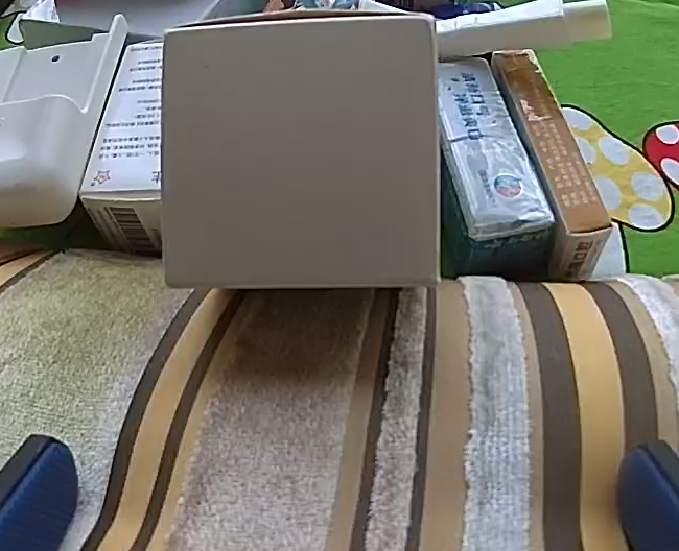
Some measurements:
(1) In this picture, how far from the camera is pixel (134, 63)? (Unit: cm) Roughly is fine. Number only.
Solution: 20
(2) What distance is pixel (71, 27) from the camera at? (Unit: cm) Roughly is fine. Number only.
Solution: 23
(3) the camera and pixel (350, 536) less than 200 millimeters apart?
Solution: Yes
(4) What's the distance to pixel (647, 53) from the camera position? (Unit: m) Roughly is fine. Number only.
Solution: 0.25
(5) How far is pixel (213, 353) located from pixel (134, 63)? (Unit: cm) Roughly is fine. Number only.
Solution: 13
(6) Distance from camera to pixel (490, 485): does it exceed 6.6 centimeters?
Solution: Yes
